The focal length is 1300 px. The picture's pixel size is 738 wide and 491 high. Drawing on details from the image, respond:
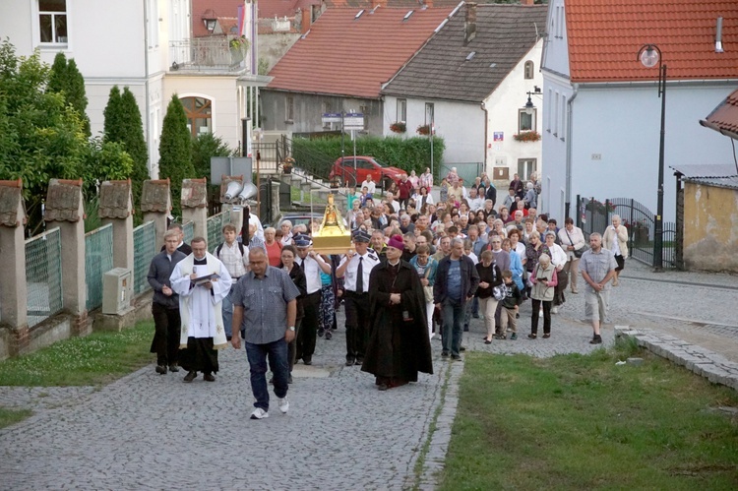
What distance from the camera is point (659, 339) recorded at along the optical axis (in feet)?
53.8

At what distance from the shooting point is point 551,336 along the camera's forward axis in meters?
21.0

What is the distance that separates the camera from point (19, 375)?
567 inches

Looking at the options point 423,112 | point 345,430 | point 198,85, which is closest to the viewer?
point 345,430

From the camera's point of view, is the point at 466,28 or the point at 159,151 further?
the point at 466,28

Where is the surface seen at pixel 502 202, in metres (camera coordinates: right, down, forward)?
(5.38, -1.75, 52.47)

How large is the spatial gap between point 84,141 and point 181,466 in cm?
1746

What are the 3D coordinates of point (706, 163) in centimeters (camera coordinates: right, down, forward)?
(1021, -247, 3941)

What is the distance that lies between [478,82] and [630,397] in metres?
47.8

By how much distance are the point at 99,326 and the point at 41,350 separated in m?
2.45

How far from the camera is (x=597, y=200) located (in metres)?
39.7

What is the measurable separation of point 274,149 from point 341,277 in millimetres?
30162

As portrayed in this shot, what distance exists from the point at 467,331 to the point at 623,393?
753cm

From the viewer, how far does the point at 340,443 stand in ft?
36.8

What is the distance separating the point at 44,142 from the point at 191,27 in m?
23.4

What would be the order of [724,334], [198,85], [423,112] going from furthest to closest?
[423,112] > [198,85] > [724,334]

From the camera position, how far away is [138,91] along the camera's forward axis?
37.0 metres

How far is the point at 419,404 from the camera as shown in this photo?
13367 mm

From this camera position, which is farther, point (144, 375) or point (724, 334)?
point (724, 334)

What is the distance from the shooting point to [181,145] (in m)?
34.8

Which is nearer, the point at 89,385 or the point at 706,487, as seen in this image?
the point at 706,487

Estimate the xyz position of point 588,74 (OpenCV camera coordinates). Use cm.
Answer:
(658, -513, 3894)

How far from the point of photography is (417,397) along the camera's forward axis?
1392cm
